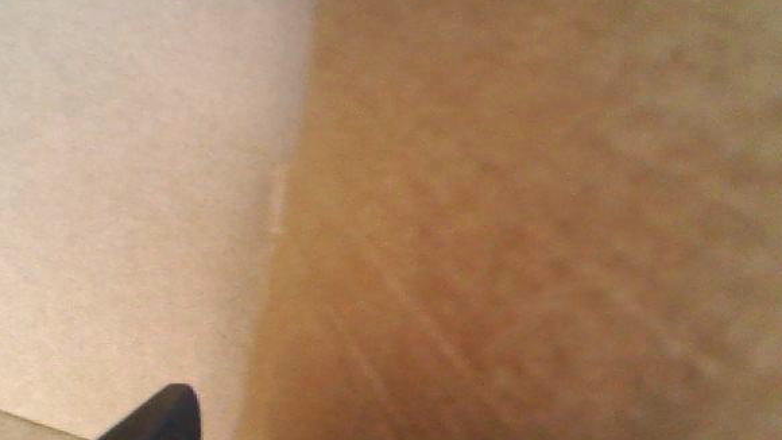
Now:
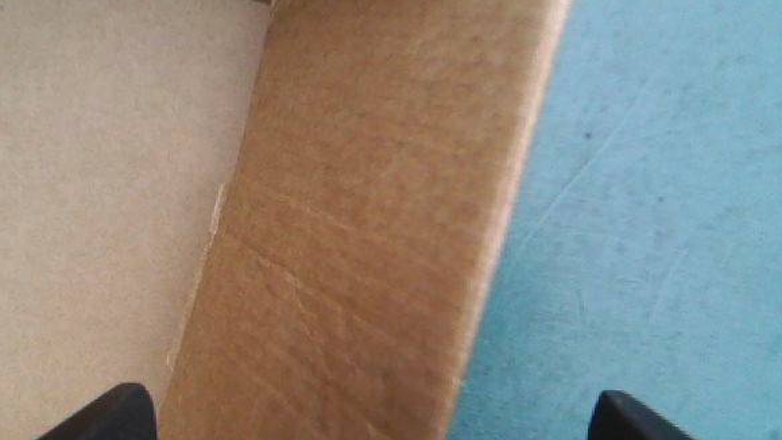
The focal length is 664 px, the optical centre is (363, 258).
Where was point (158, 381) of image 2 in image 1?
[202, 368]
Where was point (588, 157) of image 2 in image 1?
out of view
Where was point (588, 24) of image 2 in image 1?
out of view
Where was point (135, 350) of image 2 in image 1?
[176, 330]
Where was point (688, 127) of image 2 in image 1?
out of view
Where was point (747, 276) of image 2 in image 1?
out of view
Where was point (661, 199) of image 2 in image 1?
out of view
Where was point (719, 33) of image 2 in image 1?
out of view
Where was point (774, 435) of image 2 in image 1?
out of view
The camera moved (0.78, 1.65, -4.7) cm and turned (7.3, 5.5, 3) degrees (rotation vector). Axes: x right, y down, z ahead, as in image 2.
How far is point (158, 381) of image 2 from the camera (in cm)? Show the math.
In image 1: (202, 368)
Lens distortion: small
With the camera's turn undone = (202, 368) rotated by (-7.3, -5.5, -3) degrees = (135, 473)
Parallax in y = 473 − 381 = 92 px
Pixels from centre = 473 − 258 = 215 px
Depth = (focal length × move down − pixels from centre × move ahead) / parallax = (664 × 1.65 − 215 × (-4.7)) / 92 = (1095.6 − (-1010.5)) / 92 = 2106.1 / 92 = 22.9 cm
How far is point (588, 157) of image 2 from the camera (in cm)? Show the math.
In image 1: out of view, so can't triangulate
Depth ≈ 21.9 cm
